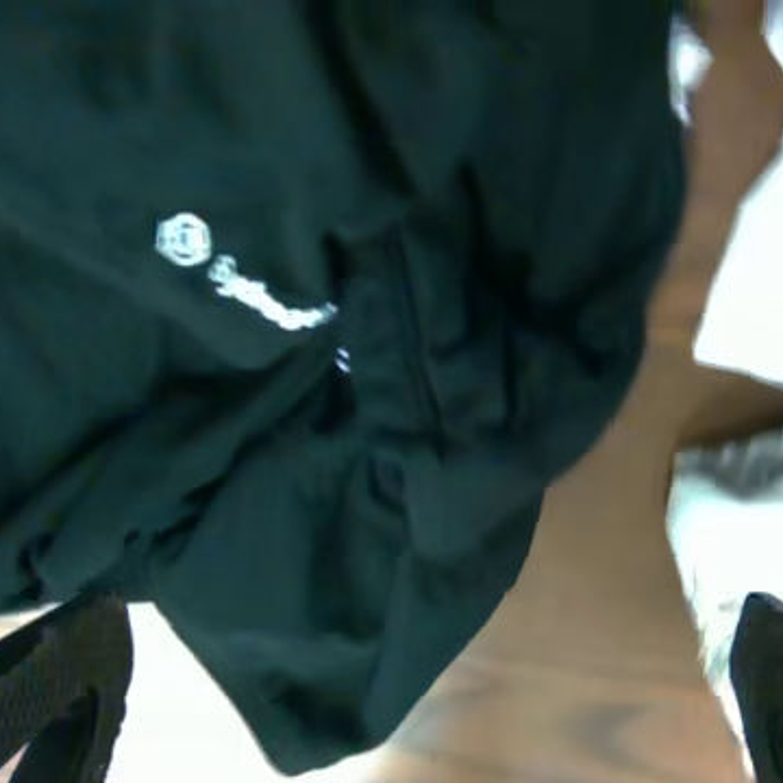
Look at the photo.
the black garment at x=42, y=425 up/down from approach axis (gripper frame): down: 6.4 centimetres
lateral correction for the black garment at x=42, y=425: left
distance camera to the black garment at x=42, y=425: 29.1 centimetres
